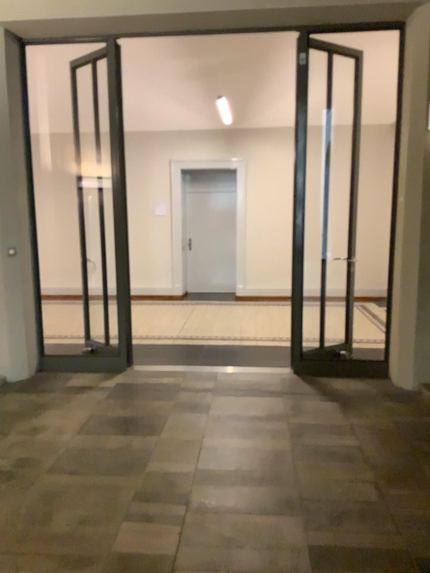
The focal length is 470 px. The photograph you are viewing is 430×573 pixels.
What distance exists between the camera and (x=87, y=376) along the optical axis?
448cm

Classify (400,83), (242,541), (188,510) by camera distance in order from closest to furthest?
(242,541) < (188,510) < (400,83)

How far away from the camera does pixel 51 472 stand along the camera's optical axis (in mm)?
2838

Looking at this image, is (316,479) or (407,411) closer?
(316,479)

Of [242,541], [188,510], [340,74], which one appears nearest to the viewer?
[242,541]

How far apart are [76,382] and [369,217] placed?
3.33 meters

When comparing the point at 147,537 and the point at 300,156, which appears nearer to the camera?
the point at 147,537

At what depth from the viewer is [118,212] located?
178 inches

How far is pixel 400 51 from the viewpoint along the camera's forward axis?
388 centimetres

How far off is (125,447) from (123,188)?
242 cm

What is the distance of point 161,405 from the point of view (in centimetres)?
381

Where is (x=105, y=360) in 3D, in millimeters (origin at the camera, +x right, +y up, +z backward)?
(-1102, -812, -4770)

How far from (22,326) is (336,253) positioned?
3153 mm

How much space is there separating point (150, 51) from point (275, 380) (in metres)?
3.31

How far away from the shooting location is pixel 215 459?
2.97 m

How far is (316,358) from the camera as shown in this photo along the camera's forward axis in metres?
4.68

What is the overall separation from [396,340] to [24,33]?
4098mm

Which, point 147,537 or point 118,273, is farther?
point 118,273

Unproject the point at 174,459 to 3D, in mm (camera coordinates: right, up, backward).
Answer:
(-249, -1127, -2971)

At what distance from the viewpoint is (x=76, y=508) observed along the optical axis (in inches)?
97.8

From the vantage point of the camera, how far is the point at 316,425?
343 centimetres

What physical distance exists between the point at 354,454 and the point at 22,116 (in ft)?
12.6

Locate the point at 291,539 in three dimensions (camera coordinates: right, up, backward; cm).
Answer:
(37, -123, -223)
